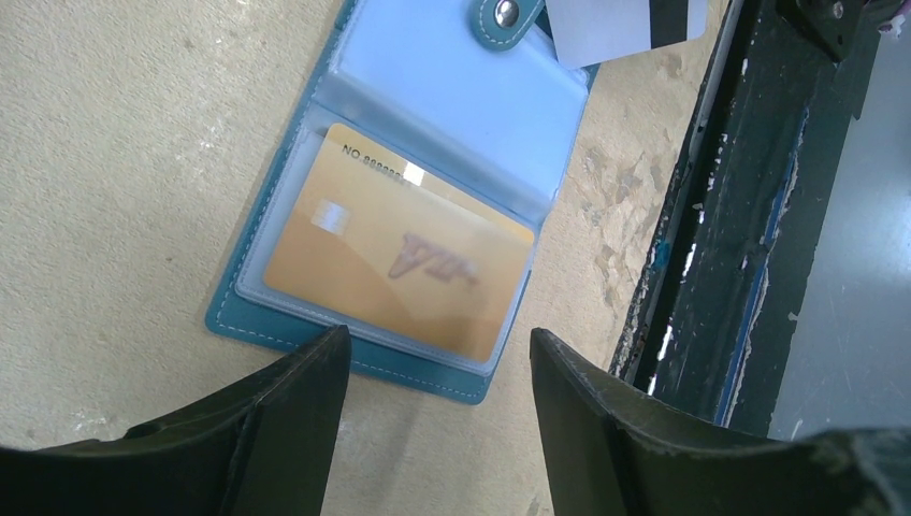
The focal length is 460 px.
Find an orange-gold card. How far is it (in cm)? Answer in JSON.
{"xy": [400, 253], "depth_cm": 15.3}
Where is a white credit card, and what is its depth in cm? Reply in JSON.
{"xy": [605, 29], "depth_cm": 17.2}
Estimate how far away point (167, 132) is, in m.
0.129
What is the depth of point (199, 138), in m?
0.133
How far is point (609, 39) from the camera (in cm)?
17.4
